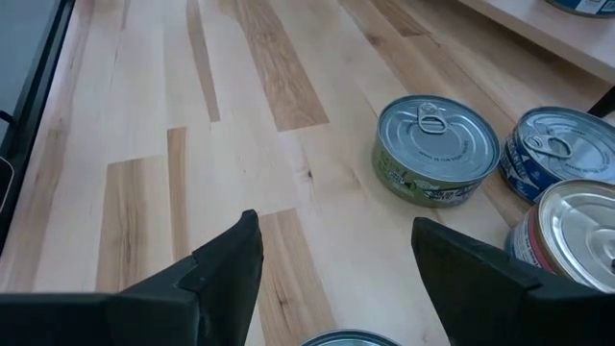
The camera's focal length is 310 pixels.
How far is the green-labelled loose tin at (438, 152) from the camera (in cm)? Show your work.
Actual size: about 8.0 cm
Edge pixels: (376, 140), (496, 164)
Apparent size = sqrt((496 - 376)^2 + (164 - 140)^2) = 122 px
Depth = focal length * actual size / apparent size = 310 * 8.0 / 122 = 20.3 cm
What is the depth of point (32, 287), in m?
0.174
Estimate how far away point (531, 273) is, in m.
0.065
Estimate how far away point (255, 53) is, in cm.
32.8
